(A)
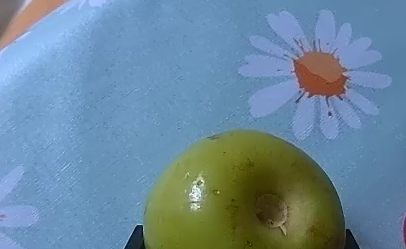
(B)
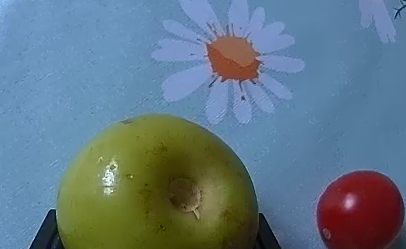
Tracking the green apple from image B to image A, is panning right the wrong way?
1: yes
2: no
2
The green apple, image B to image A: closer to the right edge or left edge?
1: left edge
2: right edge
2
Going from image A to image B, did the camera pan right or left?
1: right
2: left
1
